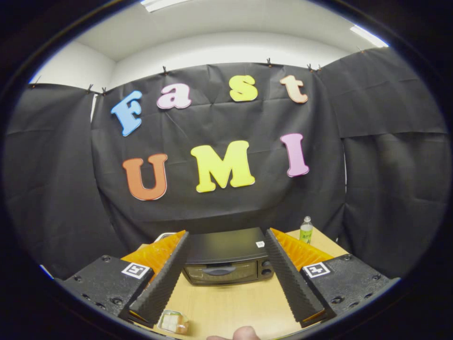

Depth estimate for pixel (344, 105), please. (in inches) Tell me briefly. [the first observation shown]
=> Close to 30 inches.
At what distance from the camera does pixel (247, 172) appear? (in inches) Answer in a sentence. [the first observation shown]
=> The depth is 35 inches.
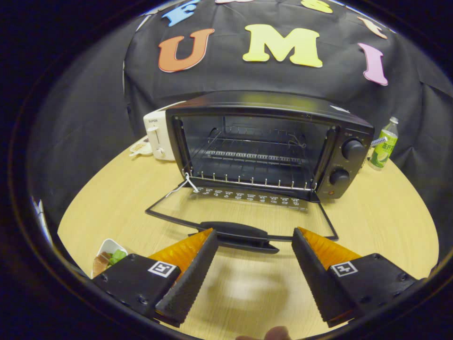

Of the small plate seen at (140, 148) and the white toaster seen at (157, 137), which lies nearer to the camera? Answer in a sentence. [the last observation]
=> It's the white toaster.
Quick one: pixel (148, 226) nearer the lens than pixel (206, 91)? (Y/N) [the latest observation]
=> Y
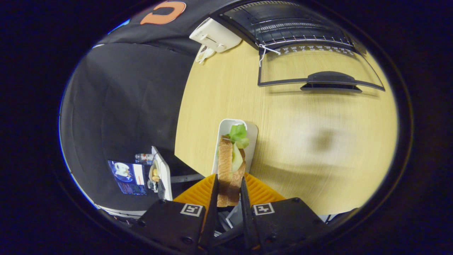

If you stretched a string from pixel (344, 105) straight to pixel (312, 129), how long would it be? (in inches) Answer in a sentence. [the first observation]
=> That's roughly 15 inches.
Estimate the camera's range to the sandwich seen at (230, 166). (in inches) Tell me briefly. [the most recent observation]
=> Looks like 5 inches.
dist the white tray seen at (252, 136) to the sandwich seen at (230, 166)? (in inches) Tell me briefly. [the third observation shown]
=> Straight line: 4 inches.
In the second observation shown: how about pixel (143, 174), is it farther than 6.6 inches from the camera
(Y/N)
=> Y
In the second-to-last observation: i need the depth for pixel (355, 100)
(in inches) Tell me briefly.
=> Around 17 inches.
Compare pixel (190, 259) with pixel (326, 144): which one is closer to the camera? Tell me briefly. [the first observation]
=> pixel (190, 259)
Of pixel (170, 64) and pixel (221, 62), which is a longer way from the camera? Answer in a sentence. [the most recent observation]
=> Pixel (170, 64) is further.
